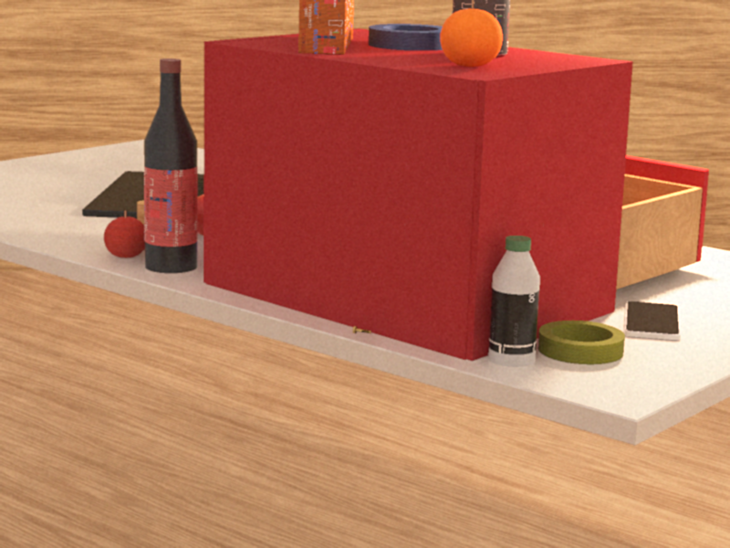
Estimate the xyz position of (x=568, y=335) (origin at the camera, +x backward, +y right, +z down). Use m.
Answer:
(-1.906, 0.256, 0.077)

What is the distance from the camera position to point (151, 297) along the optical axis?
212.4 cm

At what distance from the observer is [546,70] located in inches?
72.47

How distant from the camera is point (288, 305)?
2017mm

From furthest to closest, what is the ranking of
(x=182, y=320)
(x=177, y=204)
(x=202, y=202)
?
(x=182, y=320), (x=202, y=202), (x=177, y=204)

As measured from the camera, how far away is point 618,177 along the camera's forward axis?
6.517ft

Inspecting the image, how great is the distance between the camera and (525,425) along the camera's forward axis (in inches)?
135.41

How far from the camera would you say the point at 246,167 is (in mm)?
2025

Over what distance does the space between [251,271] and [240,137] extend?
18.2cm

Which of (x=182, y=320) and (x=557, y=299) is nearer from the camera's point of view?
(x=557, y=299)

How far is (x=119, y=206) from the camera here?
8.299ft

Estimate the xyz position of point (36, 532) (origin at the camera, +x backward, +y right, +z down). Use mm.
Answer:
(-2819, -610, 480)

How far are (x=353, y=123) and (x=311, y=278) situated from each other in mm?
222

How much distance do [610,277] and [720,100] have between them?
2986 millimetres

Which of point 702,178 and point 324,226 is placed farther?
point 702,178

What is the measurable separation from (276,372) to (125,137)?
114.7 centimetres

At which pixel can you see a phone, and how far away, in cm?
(652, 321), 198.0 cm

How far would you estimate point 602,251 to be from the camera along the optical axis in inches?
78.48
